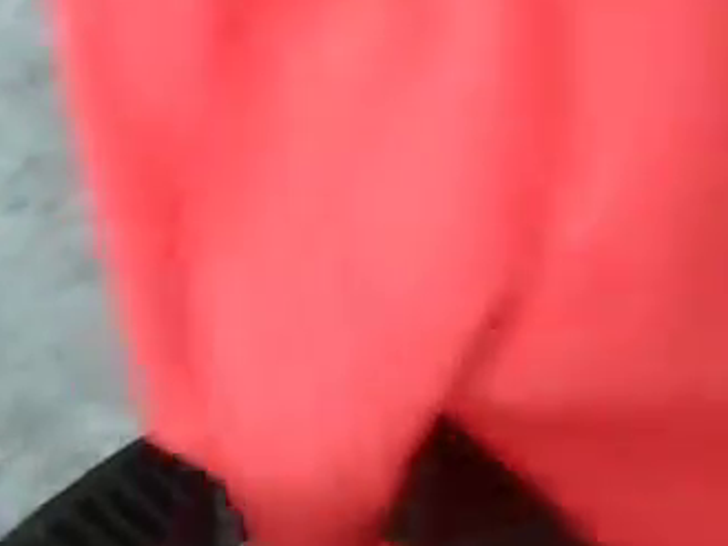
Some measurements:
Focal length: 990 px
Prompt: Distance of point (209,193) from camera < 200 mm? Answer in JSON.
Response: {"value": true}

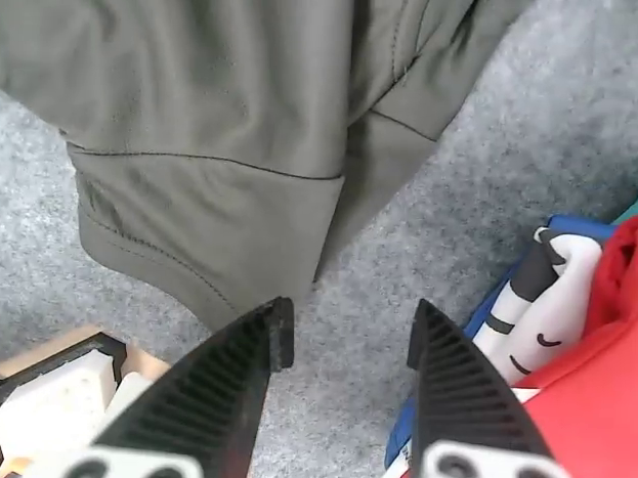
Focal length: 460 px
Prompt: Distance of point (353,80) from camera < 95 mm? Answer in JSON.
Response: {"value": false}

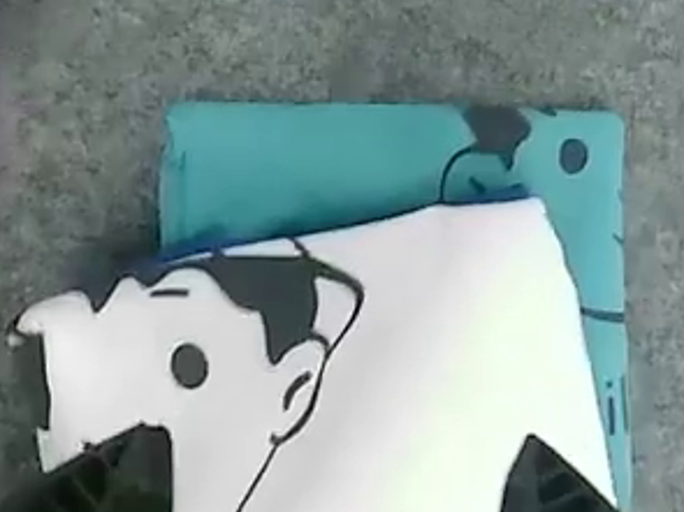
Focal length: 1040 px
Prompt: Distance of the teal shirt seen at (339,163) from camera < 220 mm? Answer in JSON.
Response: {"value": false}

